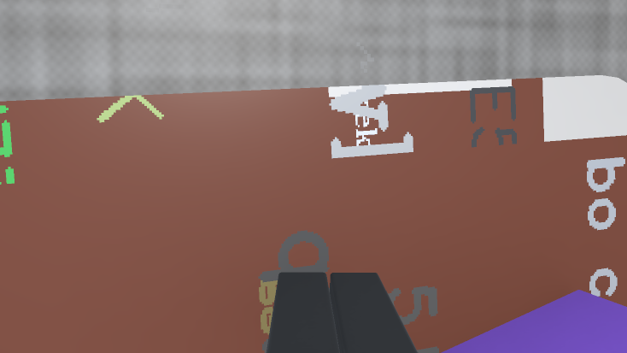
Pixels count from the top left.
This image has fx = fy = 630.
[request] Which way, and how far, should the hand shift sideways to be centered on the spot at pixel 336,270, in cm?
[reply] Right 0.3 centimeters.
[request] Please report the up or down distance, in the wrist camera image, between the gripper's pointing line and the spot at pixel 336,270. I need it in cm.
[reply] Up 0.4 centimeters.
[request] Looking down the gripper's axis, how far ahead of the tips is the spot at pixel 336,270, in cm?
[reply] 1.4 centimeters.
